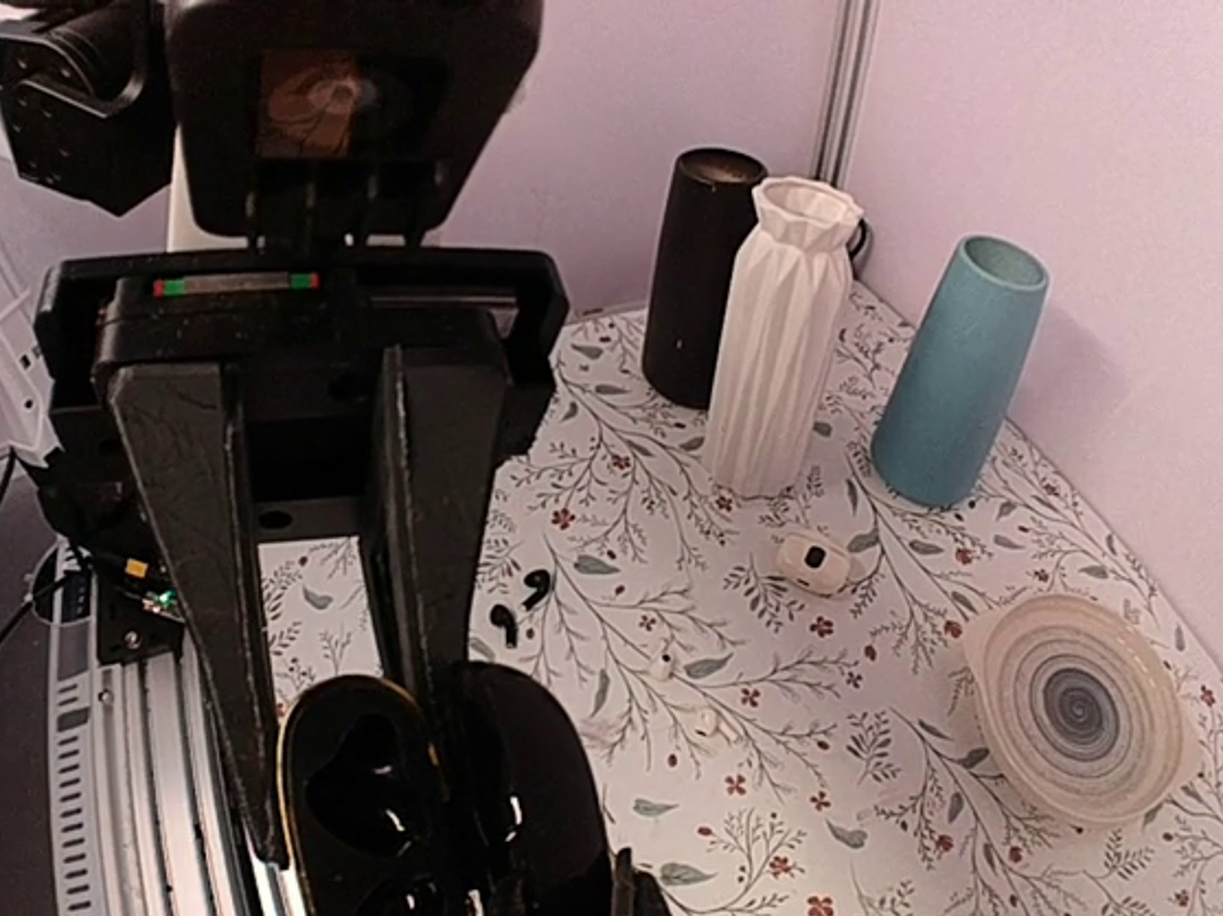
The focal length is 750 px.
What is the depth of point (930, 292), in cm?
70.5
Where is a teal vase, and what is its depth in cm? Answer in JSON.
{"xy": [961, 373], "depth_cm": 47.8}
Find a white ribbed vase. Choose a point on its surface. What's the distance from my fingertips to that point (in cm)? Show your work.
Where the fingertips would meet: pixel (577, 904), depth ≈ 9.3 cm
White ribbed vase: pixel (785, 329), depth ≈ 45.9 cm
Ahead = object depth - fingertip depth = 45.9 - 9.3 = 36.6 cm
Right of the fingertips ≈ 13.9 cm
Down from the fingertips ≈ -17.6 cm
Straight-line distance = √(ahead² + right² + down²) = √(36.6² + 13.9² + (-17.6)²) = 42.9 cm
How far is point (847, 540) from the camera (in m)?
0.553
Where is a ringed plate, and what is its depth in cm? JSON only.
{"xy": [1081, 706], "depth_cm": 44.0}
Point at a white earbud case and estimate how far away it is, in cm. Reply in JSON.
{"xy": [818, 559], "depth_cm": 51.8}
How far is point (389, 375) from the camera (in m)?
0.120
